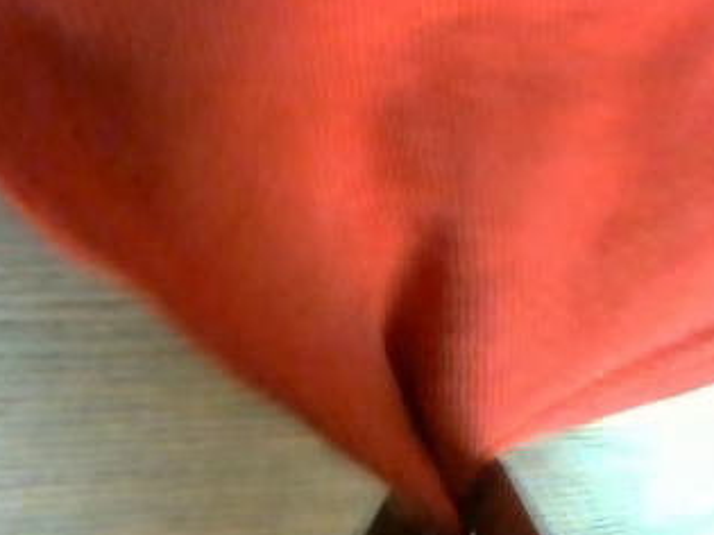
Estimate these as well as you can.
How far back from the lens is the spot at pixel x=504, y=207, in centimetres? 10.4 cm.
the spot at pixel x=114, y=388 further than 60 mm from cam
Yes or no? Yes.
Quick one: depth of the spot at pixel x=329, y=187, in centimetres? 10.3 cm.
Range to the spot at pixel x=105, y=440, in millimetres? 112 mm.
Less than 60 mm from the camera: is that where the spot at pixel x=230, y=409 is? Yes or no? No.
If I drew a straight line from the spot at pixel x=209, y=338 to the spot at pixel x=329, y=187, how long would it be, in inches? 1.1 in.
